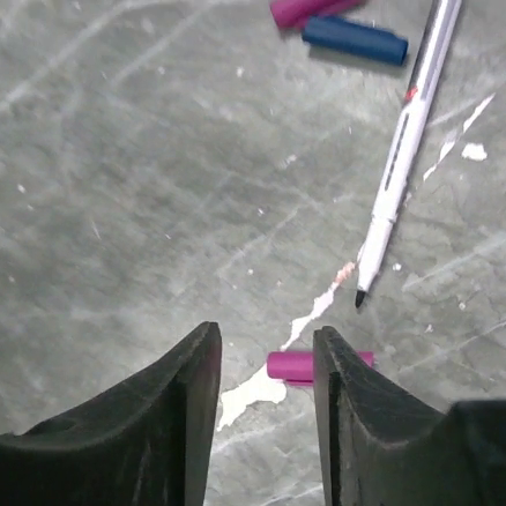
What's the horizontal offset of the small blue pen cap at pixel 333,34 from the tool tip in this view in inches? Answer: 1.0 in to the right
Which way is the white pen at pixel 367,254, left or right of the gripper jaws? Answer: right
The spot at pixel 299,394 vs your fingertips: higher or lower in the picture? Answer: lower
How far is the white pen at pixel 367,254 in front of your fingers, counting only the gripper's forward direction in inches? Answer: roughly 2.0 in
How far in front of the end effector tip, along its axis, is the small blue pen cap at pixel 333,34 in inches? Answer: roughly 4.9 in
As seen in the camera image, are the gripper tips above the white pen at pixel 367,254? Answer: no
